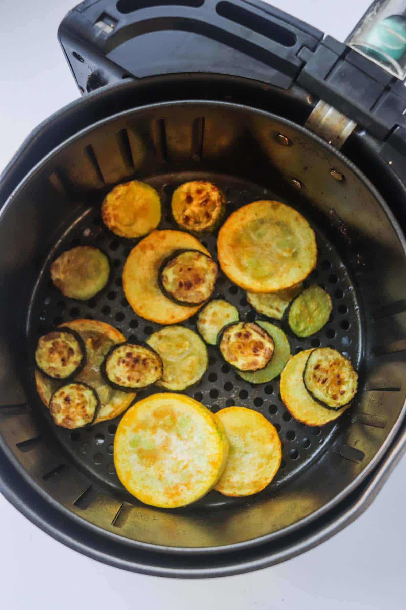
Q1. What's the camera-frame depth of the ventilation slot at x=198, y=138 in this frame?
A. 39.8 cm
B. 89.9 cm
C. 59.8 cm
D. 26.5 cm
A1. A

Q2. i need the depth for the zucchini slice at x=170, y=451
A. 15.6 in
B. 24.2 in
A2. A

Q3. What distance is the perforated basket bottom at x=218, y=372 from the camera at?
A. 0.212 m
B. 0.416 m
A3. B

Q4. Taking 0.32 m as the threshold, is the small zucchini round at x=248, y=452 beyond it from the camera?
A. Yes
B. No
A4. A

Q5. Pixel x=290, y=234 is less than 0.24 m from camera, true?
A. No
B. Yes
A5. A

